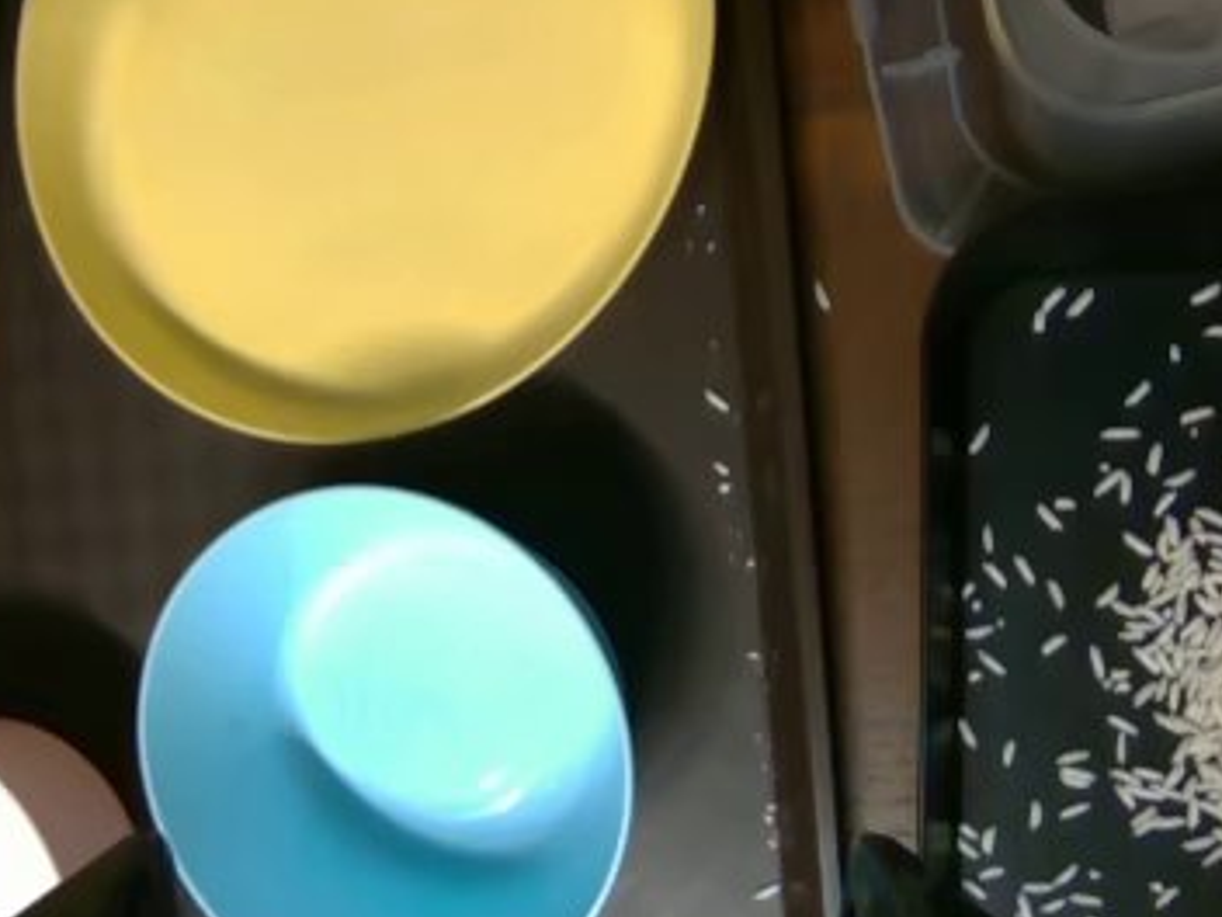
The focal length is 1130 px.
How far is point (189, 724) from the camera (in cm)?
28.4
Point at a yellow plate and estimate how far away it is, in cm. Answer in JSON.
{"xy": [355, 92], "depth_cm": 28.3}
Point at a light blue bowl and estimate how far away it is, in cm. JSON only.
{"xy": [380, 710], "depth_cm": 29.5}
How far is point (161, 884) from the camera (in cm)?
8.9
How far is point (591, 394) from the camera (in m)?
0.27
